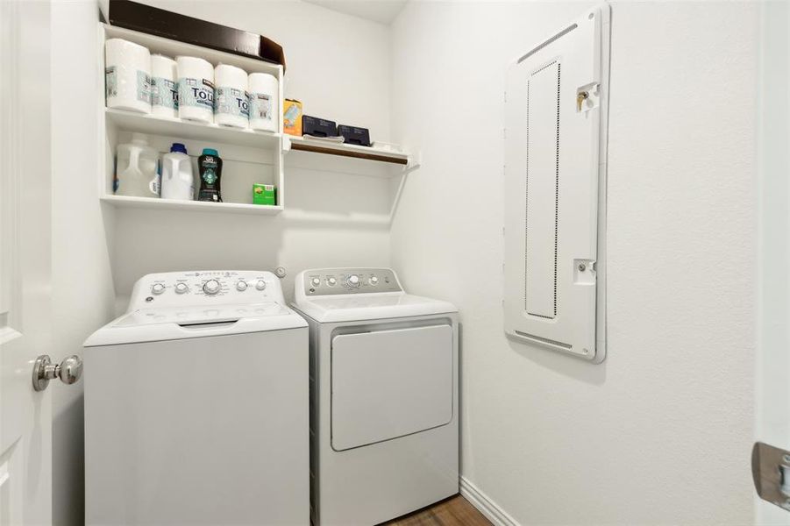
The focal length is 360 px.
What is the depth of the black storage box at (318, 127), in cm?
194.2
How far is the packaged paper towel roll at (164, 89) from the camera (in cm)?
155.1
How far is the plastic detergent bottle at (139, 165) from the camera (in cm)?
162.3
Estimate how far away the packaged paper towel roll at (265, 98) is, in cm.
171.8
